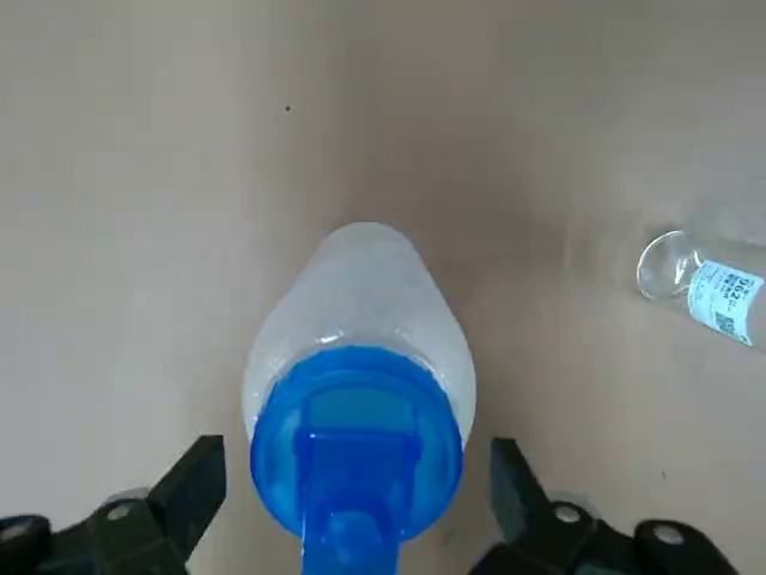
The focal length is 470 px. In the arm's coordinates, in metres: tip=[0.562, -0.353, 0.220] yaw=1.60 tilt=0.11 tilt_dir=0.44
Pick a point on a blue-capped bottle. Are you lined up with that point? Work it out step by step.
Blue-capped bottle: at (356, 349)
Spot straight below the gripper: (360, 444)
Error right in the picture ≈ 0.000 m
Error up in the picture ≈ 0.039 m
Picture right, in the arm's axes = (cos(yaw), sin(yaw)) = (cos(1.60), sin(1.60)) = (-0.029, 1.000)
Picture up, in the arm's axes = (-sin(yaw), cos(yaw)) = (-1.000, -0.029)
Move = error right · picture right + error up · picture up = 0.000 · (-0.029, 1.000) + 0.039 · (-1.000, -0.029) = (-0.039, -0.001) m
Goal = tip + move = (0.562, -0.353) + (-0.039, -0.001) = (0.523, -0.354) m
Length of the move = √((-0.039)² + (-0.001)²) = 0.039 m
Lined up (within 0.02 m)? 0.039 ≥ 0.02, so no
